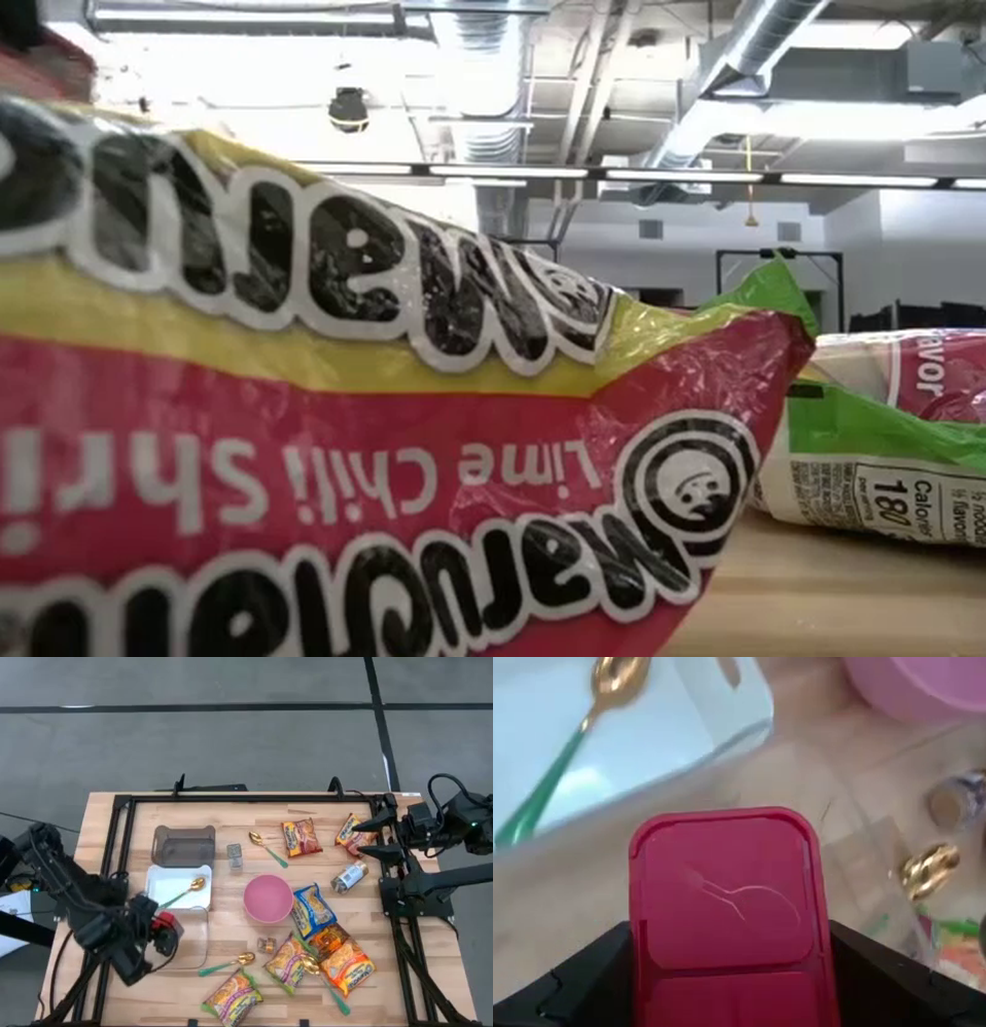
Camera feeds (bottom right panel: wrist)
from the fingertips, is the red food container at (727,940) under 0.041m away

yes

